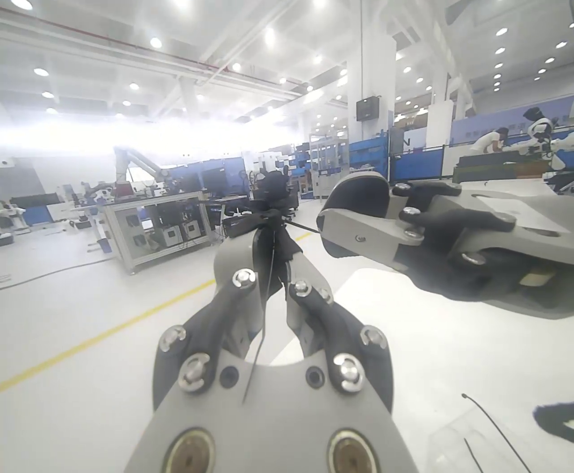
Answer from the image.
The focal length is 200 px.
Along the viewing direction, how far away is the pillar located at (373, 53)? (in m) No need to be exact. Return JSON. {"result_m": 6.1}
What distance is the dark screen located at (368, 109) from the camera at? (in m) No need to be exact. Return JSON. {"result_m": 6.3}
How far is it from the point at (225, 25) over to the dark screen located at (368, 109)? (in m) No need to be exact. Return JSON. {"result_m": 6.5}
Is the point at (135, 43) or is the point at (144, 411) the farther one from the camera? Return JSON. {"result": "point at (135, 43)"}
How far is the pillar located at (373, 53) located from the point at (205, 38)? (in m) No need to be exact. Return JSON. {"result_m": 6.6}
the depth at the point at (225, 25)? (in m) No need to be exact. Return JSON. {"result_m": 7.6}
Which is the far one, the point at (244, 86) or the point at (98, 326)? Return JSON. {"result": "point at (244, 86)"}
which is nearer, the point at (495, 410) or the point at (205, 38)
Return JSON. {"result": "point at (495, 410)"}
